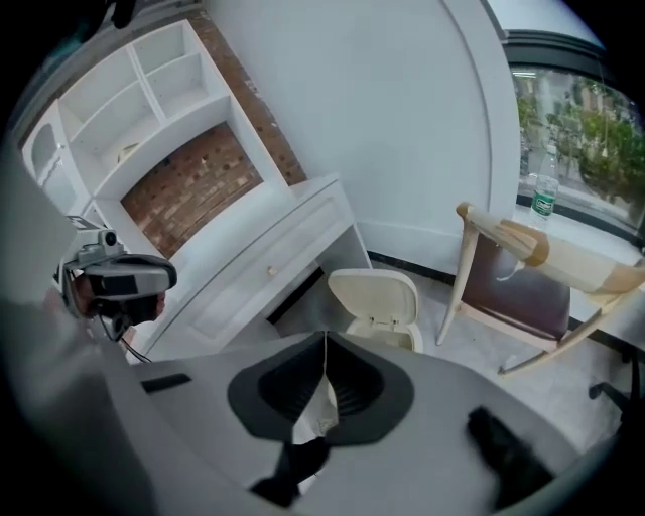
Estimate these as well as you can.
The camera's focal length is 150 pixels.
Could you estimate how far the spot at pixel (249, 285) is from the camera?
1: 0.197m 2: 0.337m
2: 0.337m
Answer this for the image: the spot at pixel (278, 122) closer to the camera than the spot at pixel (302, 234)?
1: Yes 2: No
2: No
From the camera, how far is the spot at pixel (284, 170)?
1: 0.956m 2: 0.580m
1: 0.956m
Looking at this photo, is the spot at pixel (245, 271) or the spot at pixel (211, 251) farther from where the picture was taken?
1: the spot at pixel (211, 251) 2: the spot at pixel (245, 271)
1: the spot at pixel (211, 251)
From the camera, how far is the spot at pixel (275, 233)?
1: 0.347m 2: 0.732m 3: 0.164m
1: 0.347m
